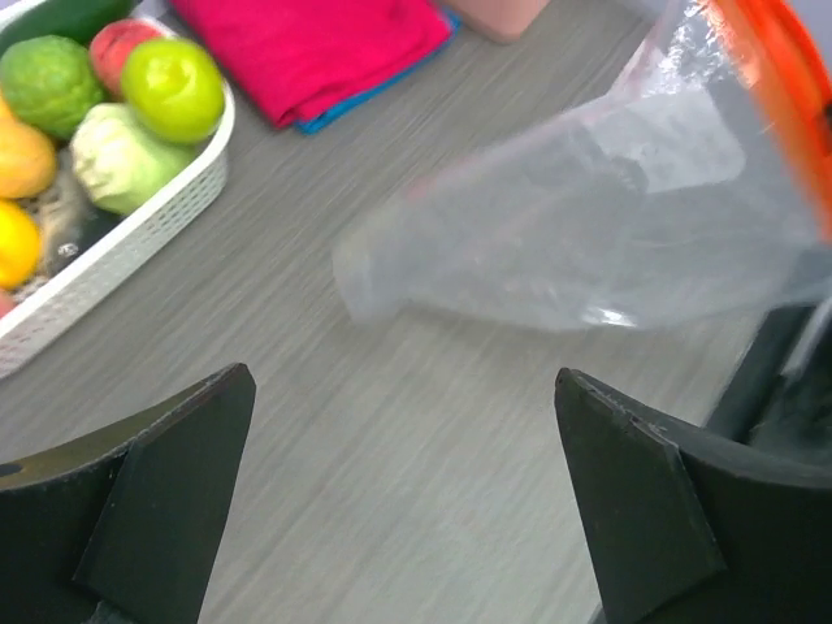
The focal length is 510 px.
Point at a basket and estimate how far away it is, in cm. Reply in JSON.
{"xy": [50, 311], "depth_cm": 38.3}
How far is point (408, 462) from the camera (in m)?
0.42
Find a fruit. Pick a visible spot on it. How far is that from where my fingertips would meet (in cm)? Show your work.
Where the fingertips would meet: at (405, 377), depth: about 14.9 cm
Fruit: at (172, 78), depth: about 36.7 cm
Forward = object depth - fingertip depth = 36.7 - 14.9 = 21.8 cm
Right of the fingertips: about -17.5 cm
Down from the fingertips: about -19.0 cm
Distance = sqrt(forward^2 + right^2 + down^2) = sqrt(21.8^2 + (-17.5)^2 + (-19.0)^2) = 33.8 cm
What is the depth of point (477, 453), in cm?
42.8
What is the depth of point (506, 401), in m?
0.45
